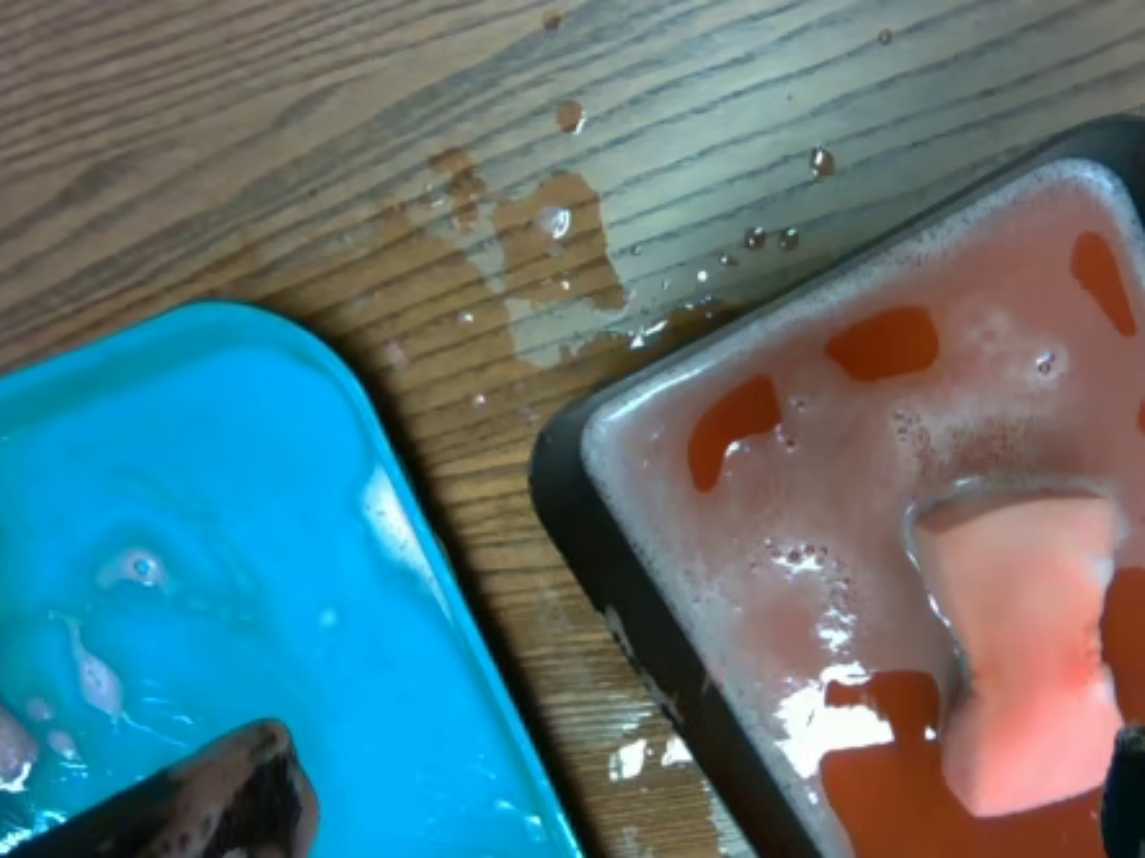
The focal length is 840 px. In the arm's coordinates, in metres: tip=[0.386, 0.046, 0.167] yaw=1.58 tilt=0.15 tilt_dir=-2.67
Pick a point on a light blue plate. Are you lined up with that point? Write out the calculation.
Light blue plate: at (146, 500)
Going straight down, the gripper lands at: (739, 418)
Offset right in the picture ≈ -0.203 m
Offset up in the picture ≈ -0.034 m
Picture right, in the arm's axes = (cos(yaw), sin(yaw)) = (cos(1.58), sin(1.58)) = (-0.009, 1.000)
Picture up, in the arm's axes = (-sin(yaw), cos(yaw)) = (-1.000, -0.009)
Move = offset right × picture right + offset up × picture up = -0.203 × (-0.009, 1.000) + (-0.034) × (-1.000, -0.009) = (0.036, -0.203) m
Target = tip + move = (0.386, 0.046) + (0.036, -0.203) = (0.422, -0.157) m
Distance to move = √(0.036² + (-0.203)²) = 0.206 m
Lined up (within 0.02 m)? 0.206 ≥ 0.02, so no
